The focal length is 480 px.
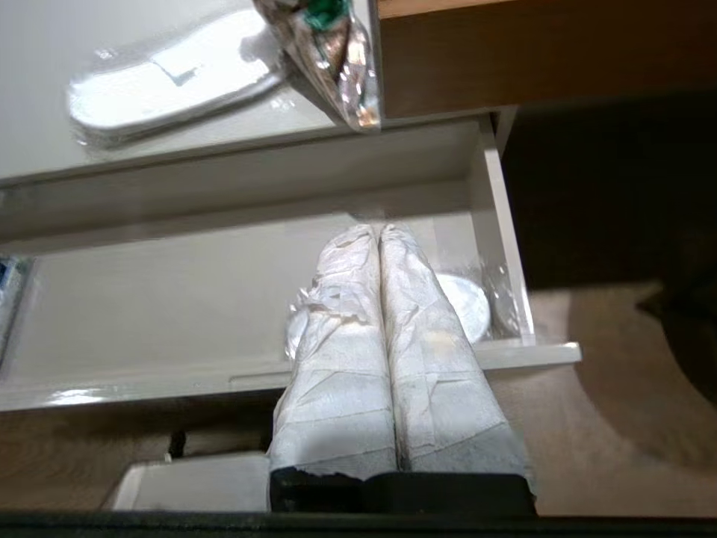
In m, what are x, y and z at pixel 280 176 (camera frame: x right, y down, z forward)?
(-0.110, -0.128, 0.666)

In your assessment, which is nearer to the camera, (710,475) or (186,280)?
(186,280)

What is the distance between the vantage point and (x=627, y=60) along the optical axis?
0.478 meters

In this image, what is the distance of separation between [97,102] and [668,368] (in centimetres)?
111.8

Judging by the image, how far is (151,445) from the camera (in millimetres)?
1067

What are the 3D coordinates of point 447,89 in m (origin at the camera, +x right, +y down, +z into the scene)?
(0.088, -0.180, 0.489)

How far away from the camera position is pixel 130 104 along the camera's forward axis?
549 mm

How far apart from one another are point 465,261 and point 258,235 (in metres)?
0.316

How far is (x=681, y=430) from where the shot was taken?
97.5 cm

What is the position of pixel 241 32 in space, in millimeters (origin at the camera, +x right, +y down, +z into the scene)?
(-137, -276, 556)

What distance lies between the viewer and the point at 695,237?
3.557ft

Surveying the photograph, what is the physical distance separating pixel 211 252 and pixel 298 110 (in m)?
0.296

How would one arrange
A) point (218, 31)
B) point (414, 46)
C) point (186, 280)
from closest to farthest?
point (414, 46) → point (218, 31) → point (186, 280)

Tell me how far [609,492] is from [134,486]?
88.0 cm

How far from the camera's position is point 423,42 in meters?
0.419

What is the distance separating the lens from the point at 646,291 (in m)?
1.060

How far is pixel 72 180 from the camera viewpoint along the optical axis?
2.004 ft

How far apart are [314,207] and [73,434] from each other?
2.763ft

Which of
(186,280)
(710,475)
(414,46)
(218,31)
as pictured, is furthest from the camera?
(710,475)

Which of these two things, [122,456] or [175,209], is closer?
[175,209]

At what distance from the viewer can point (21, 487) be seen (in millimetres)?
1068

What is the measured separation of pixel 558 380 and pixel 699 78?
2.190 ft
